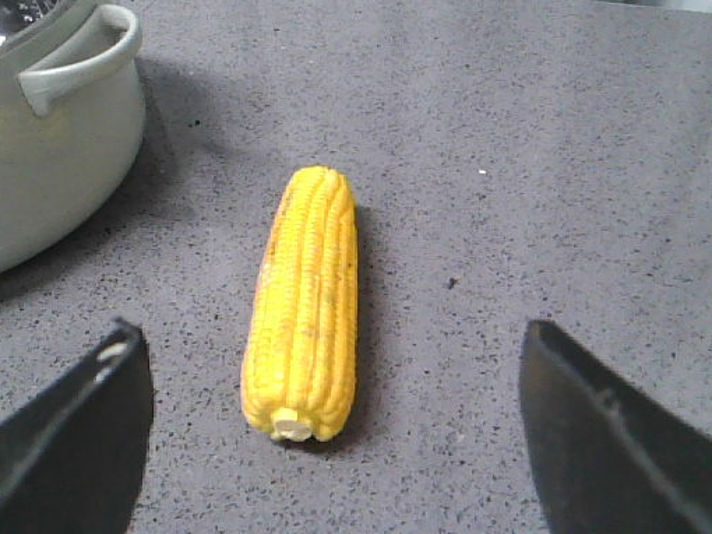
With y growing downward, would a filter keeping objects whose y is smaller than the y of the pot handle keep the corn?

no

If things can only be pushed leftward in the camera's view, which of the pot handle or the corn should be pushed to widen the gap between them?

the pot handle

If your eyes travel down the frame, which of the corn or the pot handle is the final one they meet?

the corn

Where should a robot be, right or left of the pot handle, to push it away from the side edge of the picture it's nearest?

left

